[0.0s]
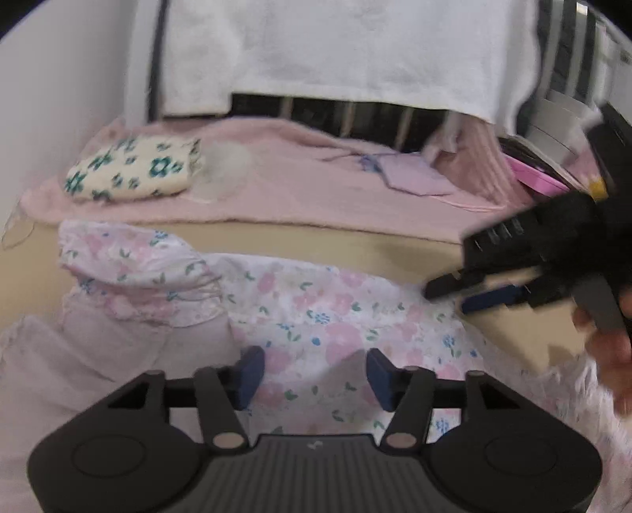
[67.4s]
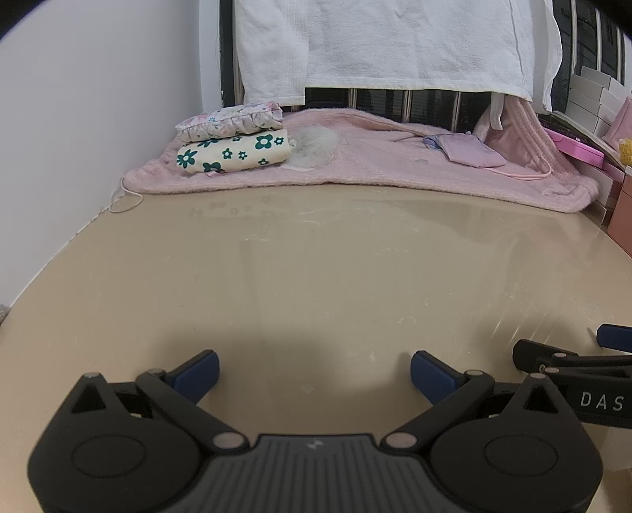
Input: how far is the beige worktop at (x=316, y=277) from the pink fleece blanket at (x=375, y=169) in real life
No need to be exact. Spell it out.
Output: two hundred twenty-nine millimetres
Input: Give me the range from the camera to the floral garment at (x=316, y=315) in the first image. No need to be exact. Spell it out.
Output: one hundred eighty-five millimetres
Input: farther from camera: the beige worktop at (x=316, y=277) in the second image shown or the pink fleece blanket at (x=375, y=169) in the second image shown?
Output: the pink fleece blanket
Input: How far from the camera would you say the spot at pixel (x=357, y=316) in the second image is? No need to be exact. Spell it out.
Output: one hundred eighty-seven millimetres
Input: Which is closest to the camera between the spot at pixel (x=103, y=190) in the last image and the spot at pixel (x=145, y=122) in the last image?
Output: the spot at pixel (x=103, y=190) in the last image
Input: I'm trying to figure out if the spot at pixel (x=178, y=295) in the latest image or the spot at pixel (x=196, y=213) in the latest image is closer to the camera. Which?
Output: the spot at pixel (x=178, y=295) in the latest image
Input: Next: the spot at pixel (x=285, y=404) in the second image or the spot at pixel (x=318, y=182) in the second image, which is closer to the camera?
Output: the spot at pixel (x=285, y=404) in the second image
